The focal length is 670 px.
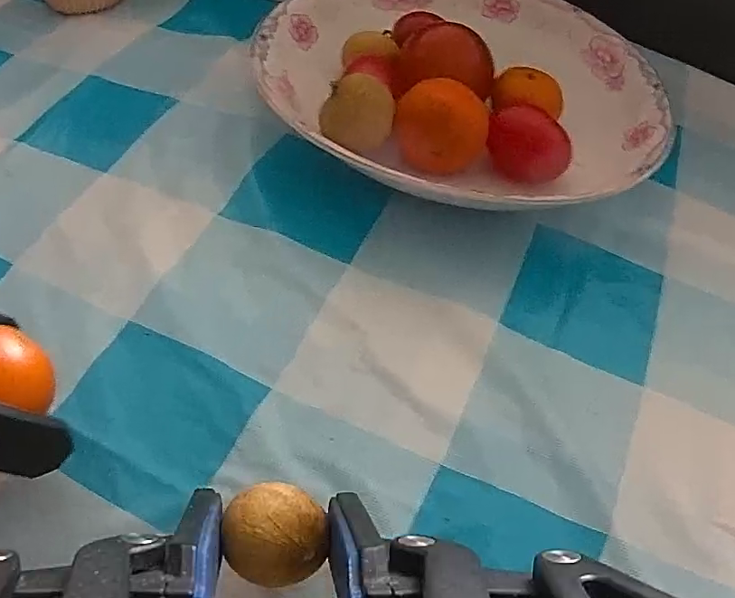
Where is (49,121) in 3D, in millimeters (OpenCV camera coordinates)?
(-139, -82, 270)

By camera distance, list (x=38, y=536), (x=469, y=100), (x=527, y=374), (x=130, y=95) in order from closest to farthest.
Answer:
1. (x=38, y=536)
2. (x=527, y=374)
3. (x=469, y=100)
4. (x=130, y=95)

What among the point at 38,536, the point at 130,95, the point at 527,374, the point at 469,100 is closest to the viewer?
the point at 38,536

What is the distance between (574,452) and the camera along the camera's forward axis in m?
0.192

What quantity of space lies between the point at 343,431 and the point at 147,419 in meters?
0.057

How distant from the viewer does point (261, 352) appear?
0.205m

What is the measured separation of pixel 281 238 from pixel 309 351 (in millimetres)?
49

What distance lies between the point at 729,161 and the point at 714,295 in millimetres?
94

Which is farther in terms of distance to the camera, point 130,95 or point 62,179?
point 130,95

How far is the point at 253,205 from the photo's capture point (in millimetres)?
245

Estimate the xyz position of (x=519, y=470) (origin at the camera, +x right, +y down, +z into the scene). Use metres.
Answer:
(0.045, 0.049, 0.187)

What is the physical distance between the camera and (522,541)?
17.3cm

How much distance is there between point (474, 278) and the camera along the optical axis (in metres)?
0.232

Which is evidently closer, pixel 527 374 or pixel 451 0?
pixel 527 374

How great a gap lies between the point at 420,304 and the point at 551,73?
6.06 inches

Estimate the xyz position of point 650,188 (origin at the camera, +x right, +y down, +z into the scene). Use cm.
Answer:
(12.3, -4.9, 27.1)

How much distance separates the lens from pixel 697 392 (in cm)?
20.8

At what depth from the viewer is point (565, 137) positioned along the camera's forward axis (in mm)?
239

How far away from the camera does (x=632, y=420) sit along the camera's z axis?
20.0cm

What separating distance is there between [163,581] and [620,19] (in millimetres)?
351

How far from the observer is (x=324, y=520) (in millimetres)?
130

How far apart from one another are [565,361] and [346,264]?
3.16 inches

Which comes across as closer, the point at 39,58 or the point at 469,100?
the point at 469,100
